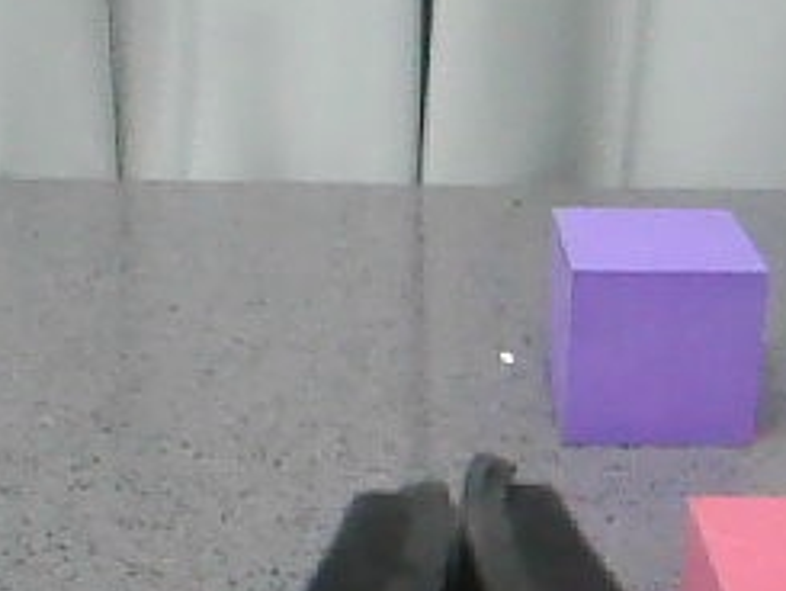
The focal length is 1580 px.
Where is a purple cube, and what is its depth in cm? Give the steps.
Pixel: (659, 290)
Edges: (659, 210), (659, 444)
Size in the image = 444 − 210 = 234 px
Actual size ≈ 7.6 cm
Depth = focal length × actual size / size in the image = 1580 × 7.6 / 234 = 51.3 cm
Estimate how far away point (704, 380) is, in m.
0.491
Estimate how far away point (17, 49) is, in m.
0.706
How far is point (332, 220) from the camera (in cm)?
68.9
